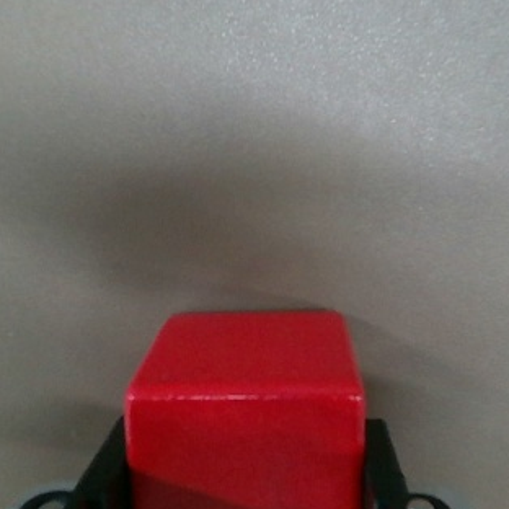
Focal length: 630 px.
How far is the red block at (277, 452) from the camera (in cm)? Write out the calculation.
True span ≈ 4.8 cm
Edges: (128, 452), (362, 452)
Span in the image = 362 - 128 = 234 px
Depth = focal length · true span / span in the image = 630 · 4.8 / 234 = 12.9 cm
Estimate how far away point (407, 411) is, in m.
0.184
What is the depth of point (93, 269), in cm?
17.5
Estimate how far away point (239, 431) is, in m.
0.128
